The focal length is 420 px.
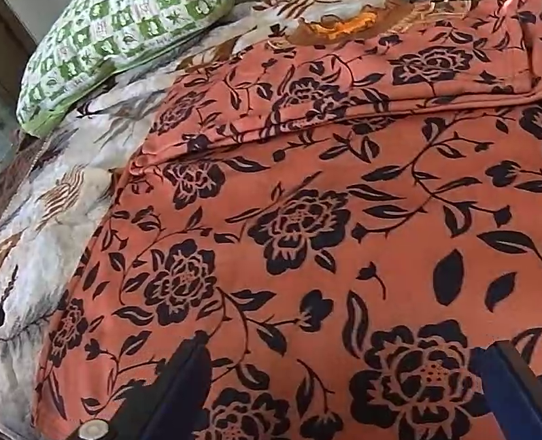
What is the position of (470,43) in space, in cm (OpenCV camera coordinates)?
(18.3, -17.1, 34.0)

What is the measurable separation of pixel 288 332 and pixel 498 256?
13.0 cm

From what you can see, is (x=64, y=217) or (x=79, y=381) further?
(x=64, y=217)

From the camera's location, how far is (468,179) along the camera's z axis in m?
0.252

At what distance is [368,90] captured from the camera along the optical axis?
33.5 centimetres

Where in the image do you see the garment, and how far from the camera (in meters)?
(370, 226), 0.261 meters

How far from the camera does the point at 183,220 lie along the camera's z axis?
1.221 ft

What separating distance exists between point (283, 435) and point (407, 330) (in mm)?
91

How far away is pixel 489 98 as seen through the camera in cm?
28.7

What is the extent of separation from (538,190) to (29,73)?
92.1 centimetres

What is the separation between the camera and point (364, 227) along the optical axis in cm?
26.4

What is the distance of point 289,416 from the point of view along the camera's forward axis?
0.708ft

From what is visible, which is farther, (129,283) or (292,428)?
(129,283)

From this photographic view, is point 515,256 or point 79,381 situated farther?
point 79,381

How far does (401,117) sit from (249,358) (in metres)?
0.221

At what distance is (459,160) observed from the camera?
10.69 inches

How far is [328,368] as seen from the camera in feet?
0.724

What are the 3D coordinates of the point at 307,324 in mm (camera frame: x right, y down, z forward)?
(21, 62, 243)
